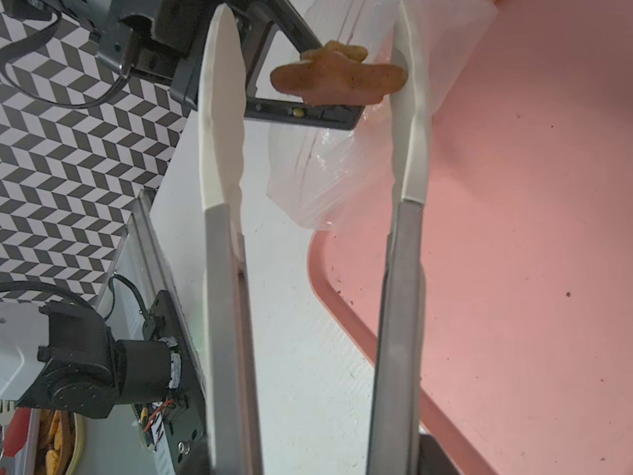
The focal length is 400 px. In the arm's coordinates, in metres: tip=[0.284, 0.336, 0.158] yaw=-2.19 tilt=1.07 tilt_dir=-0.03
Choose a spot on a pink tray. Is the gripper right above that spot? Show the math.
Pink tray: at (629, 236)
Where the gripper would land: (513, 431)
Gap right in the picture ≈ 0.060 m
Gap up in the picture ≈ 0.073 m
Picture right, in the arm's axes = (cos(yaw), sin(yaw)) = (cos(-2.19), sin(-2.19)) = (-0.580, -0.814)
Picture up, in the arm's axes = (-sin(yaw), cos(yaw)) = (0.814, -0.580)
Move = gap right × picture right + gap up × picture up = 0.060 × (-0.580, -0.814) + 0.073 × (0.814, -0.580) = (0.025, -0.091) m
New position = tip + move = (0.284, 0.336) + (0.025, -0.091) = (0.309, 0.245) m
Length of the move = √(0.025² + (-0.091)²) = 0.094 m
Lined up (within 0.02 m)? 0.094 ≥ 0.02, so no
